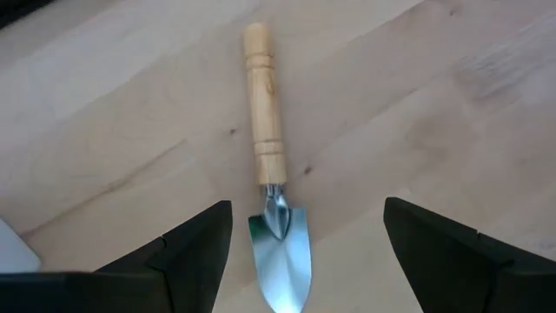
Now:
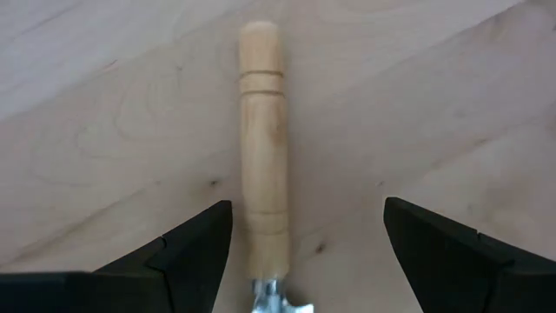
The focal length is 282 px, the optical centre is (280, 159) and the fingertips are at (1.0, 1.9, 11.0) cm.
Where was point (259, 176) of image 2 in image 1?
[262, 118]
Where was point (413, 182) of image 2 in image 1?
[367, 122]
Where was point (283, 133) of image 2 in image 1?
[275, 91]
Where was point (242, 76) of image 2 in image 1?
[247, 58]
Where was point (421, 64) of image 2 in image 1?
[362, 45]
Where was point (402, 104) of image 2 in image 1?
[353, 71]
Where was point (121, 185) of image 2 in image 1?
[172, 137]
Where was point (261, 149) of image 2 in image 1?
[262, 101]
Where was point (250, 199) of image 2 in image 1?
[257, 134]
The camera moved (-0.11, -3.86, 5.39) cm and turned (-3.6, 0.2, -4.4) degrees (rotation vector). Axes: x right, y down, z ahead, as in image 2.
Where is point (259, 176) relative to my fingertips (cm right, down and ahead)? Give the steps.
Same point in image 1: (262, 118)
Lens distortion: small
With the camera's turn undone = (262, 118) rotated by (3.6, -0.2, 4.4) degrees = (265, 98)
Shift in y = 98 - 176 = -78 px
Pixels from centre = 98 - 159 = -61 px
Depth = (focal length * move down - pixels from centre * move ahead) / shift = (282 * (-3.86) - (-61) * 5.39) / (-78) = (-1088.52 - (-328.79)) / (-78) = -759.73 / (-78) = 9.7 cm
Right of the camera = (x - centre x) * depth / focal length = (259 - 280) * 9.7 / 282 = -0.7 cm
Down from the camera = (y - centre y) * depth / focal length = (176 - 159) * 9.7 / 282 = 0.6 cm
From the fingertips = (right, down, depth) - fingertips = (-0.7, 0.6, 9.7) - (1.0, 1.9, 11.0) = (-1.7, -1.3, -1.3) cm
Would the fingertips close on that exact spot? maybe
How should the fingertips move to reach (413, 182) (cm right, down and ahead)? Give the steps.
Same point in image 1: (367, 122)
Lens distortion: small
With the camera's turn undone = (367, 122) rotated by (3.6, -0.2, 4.4) degrees = (370, 111)
Shift in y = 111 - 182 = -71 px
Pixels from centre = 111 - 159 = -48 px
Depth = (focal length * move down - pixels from centre * move ahead) / shift = (282 * (-3.86) - (-48) * 5.39) / (-71) = (-1088.52 - (-258.72)) / (-71) = -829.8 / (-71) = 11.7 cm
Right of the camera = (x - centre x) * depth / focal length = (413 - 280) * 11.7 / 282 = 5.5 cm
Down from the camera = (y - centre y) * depth / focal length = (182 - 159) * 11.7 / 282 = 1.0 cm
From the fingertips = (right, down, depth) - fingertips = (5.5, 1.0, 11.7) - (1.0, 1.9, 11.0) = (4.5, -0.9, 0.7) cm
Would the fingertips close on that exact spot? maybe
